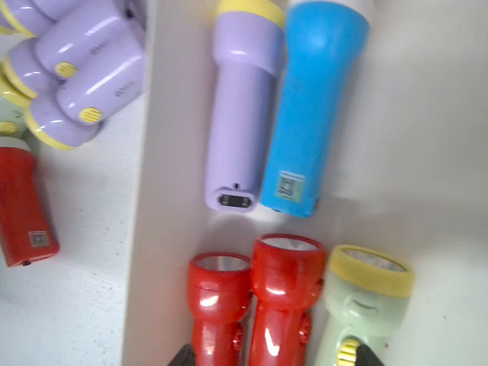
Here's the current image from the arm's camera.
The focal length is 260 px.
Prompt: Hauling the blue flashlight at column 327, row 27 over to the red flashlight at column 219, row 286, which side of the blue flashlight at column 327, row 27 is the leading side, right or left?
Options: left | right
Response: left

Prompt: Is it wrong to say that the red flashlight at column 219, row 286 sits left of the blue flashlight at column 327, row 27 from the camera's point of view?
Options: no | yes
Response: no

